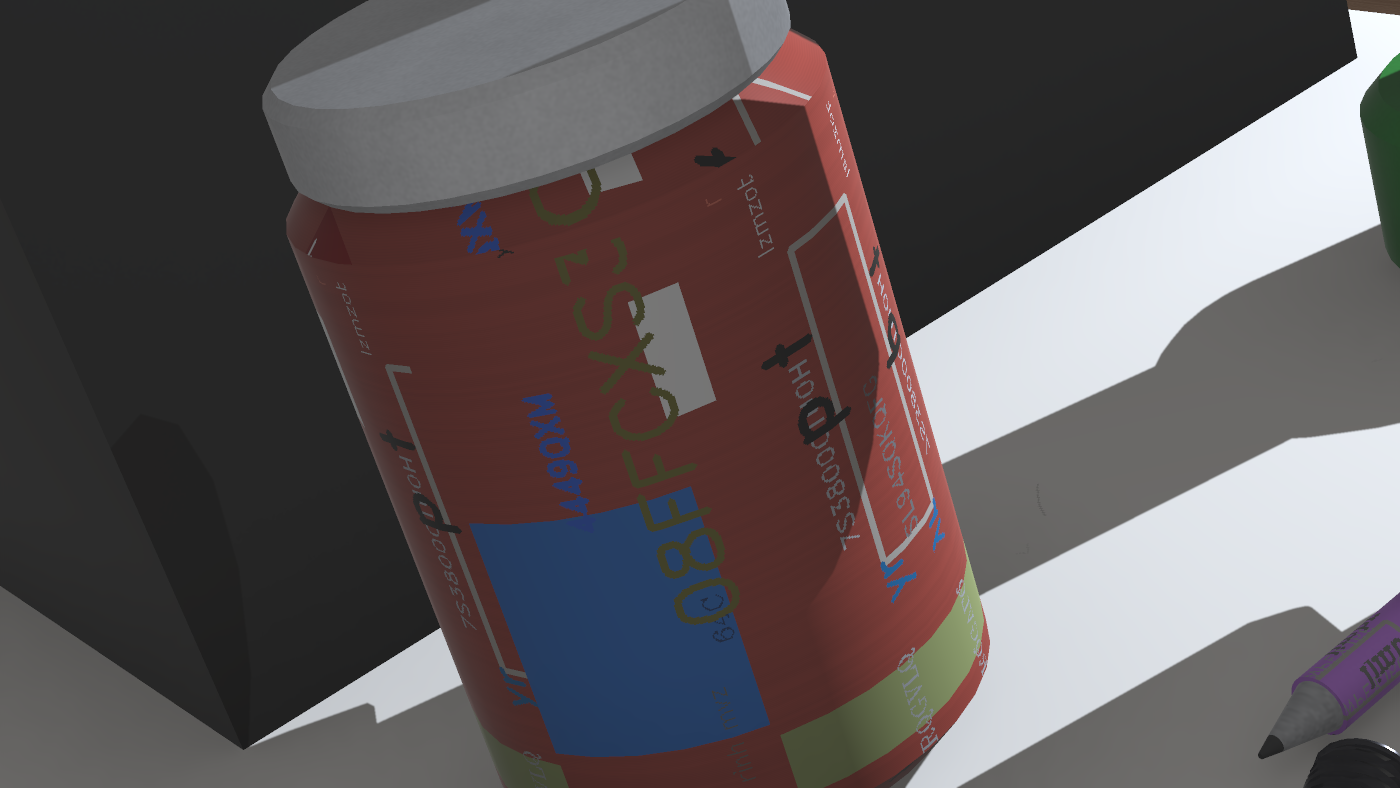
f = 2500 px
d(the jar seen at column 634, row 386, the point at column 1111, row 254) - 21 centimetres
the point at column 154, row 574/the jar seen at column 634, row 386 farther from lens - The point at column 154, row 574
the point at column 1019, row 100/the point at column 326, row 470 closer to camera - The point at column 326, row 470
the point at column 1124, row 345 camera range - 47 centimetres
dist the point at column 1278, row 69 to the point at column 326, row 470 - 24 centimetres
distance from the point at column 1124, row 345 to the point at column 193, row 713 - 19 centimetres
